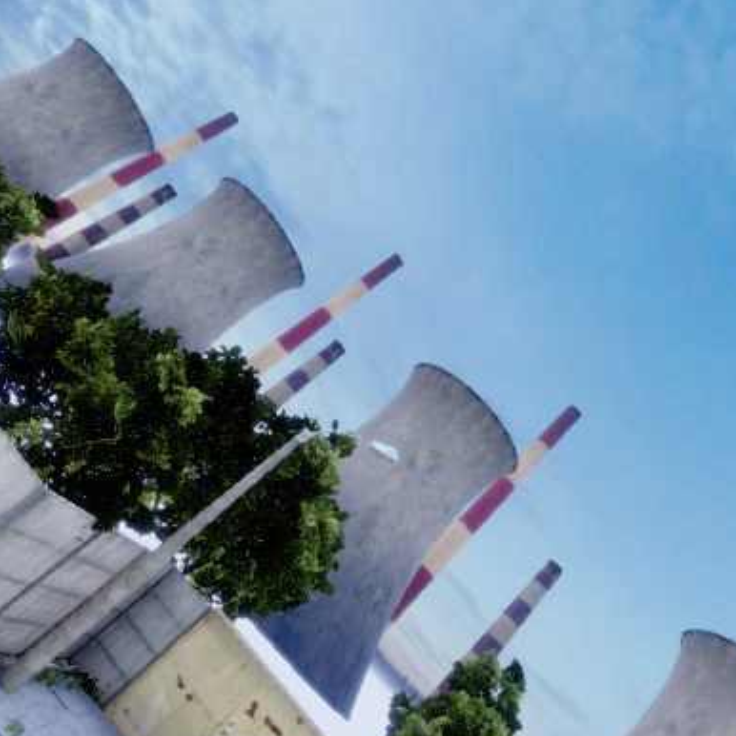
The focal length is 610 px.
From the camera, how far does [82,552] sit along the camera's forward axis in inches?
626

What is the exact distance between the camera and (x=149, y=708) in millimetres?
19008

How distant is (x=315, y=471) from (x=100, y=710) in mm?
11117

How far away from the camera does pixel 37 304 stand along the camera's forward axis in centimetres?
1846

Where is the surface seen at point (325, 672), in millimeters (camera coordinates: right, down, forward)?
(-4483, 37830, 77868)

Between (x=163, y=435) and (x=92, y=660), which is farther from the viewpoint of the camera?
(x=92, y=660)

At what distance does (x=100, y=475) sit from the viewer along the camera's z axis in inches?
652

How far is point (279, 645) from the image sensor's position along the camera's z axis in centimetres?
7508

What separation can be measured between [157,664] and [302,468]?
8784 millimetres

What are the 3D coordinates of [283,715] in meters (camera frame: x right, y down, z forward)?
(-2.29, 10.27, 18.69)

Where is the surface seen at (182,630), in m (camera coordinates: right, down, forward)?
(-5.46, 8.07, 19.90)

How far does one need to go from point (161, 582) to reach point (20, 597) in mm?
5763

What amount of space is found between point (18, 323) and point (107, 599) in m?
8.00

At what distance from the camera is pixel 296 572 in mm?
24451

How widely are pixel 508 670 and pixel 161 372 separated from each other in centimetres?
2492

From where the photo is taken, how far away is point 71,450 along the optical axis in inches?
677

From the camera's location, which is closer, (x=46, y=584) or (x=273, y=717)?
(x=46, y=584)

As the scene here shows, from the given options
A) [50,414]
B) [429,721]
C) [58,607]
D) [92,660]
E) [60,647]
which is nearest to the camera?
[60,647]

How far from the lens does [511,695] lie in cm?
3056

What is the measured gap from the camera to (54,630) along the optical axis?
52.3 feet

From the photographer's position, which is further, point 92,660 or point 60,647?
point 92,660

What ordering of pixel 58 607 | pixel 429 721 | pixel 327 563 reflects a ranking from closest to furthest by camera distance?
pixel 58 607
pixel 429 721
pixel 327 563

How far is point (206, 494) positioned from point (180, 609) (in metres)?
3.53
